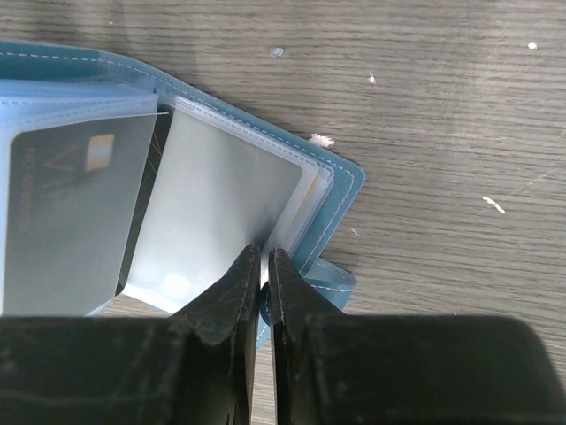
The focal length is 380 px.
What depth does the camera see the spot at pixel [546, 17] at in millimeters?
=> 108
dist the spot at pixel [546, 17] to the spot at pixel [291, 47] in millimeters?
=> 72
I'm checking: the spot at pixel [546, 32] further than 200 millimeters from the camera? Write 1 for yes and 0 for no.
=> 0
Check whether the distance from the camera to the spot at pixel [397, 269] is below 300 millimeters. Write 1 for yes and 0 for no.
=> 1
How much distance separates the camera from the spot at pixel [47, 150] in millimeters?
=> 94
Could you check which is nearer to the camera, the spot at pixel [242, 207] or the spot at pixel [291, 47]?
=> spot at pixel [291, 47]
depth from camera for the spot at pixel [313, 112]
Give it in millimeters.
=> 129
